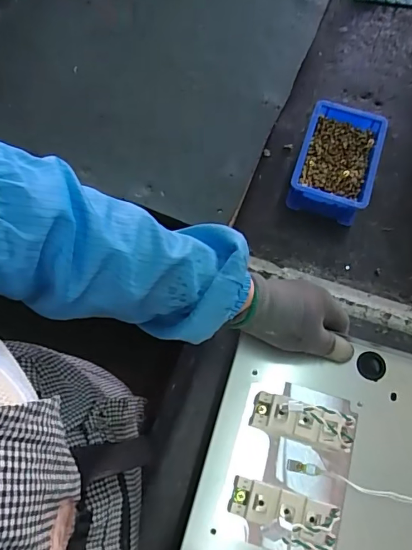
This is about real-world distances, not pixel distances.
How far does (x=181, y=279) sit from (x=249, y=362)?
0.14 meters

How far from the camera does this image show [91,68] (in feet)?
2.36

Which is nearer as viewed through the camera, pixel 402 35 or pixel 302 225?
pixel 302 225

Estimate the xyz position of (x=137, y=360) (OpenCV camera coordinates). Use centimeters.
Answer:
(-8.5, 10.7, 55.8)

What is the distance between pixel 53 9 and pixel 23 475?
809 mm

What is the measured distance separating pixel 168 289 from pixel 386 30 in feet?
2.16

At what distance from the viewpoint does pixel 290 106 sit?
0.68 m

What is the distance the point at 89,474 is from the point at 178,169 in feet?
1.44

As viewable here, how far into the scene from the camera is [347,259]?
584mm

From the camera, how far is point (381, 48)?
2.440 ft

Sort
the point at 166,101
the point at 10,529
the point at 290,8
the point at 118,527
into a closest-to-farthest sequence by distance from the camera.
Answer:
the point at 10,529
the point at 118,527
the point at 166,101
the point at 290,8

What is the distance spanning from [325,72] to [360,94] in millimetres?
65

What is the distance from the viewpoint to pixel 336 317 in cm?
45.8

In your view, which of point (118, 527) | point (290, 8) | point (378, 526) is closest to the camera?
point (118, 527)

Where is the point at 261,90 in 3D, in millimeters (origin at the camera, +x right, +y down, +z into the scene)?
(86, -280, 692)

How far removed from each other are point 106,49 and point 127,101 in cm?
11.2

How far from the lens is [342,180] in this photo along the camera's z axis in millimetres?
589

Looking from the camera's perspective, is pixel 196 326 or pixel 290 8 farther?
pixel 290 8

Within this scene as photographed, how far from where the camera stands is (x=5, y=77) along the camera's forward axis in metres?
0.73

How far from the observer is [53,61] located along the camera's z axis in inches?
27.98

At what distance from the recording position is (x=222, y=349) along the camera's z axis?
1.671 feet

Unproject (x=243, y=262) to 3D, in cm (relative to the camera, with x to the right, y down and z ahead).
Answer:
(3.2, -1.0, 38.9)

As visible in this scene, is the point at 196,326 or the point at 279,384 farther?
the point at 279,384
